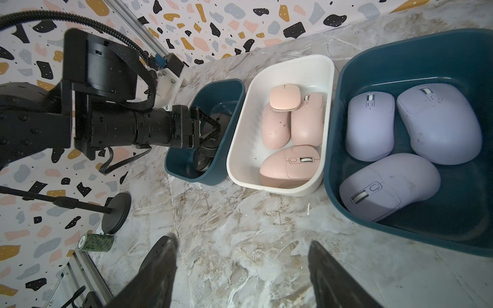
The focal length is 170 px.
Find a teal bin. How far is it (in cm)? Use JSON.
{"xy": [219, 97], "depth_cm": 47.8}
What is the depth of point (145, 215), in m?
0.466
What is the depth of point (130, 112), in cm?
22.4
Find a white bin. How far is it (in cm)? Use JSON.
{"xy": [309, 72], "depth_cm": 33.7}
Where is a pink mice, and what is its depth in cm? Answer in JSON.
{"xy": [307, 117], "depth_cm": 29.8}
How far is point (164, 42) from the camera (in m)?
0.679
